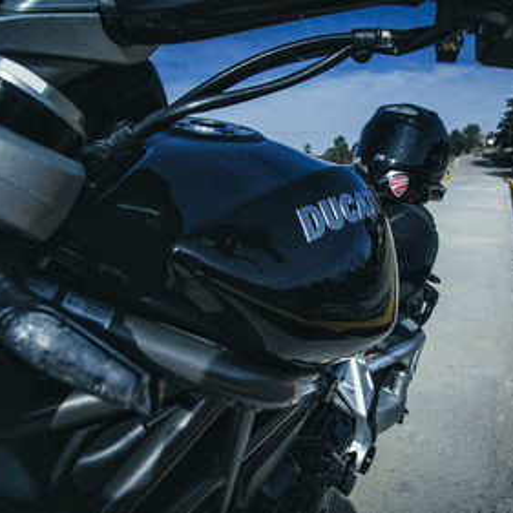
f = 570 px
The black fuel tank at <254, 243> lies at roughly 69 cm from the camera.
